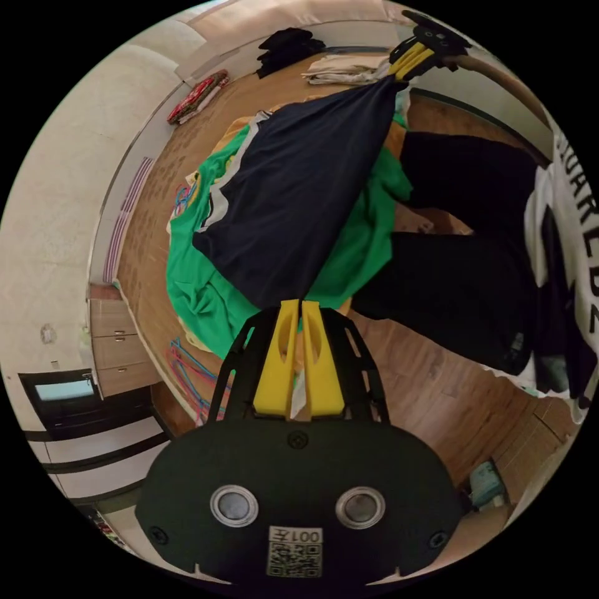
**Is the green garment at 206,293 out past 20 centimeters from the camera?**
yes

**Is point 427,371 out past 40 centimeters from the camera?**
yes

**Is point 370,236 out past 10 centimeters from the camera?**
yes

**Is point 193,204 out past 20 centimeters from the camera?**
yes

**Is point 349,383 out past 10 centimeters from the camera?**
no

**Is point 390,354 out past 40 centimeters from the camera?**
yes

